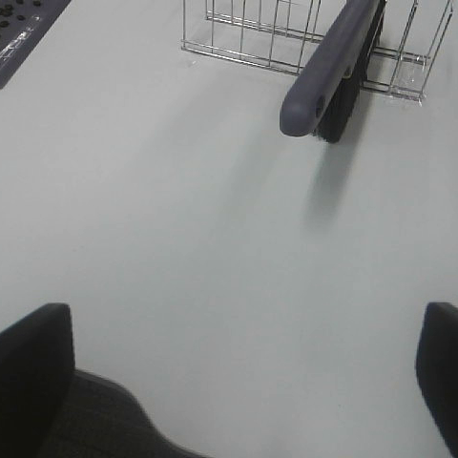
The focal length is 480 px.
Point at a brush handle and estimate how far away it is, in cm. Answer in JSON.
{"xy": [334, 59], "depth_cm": 36.9}
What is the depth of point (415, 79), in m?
0.580
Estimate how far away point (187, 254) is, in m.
0.406
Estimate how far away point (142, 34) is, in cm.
60.3
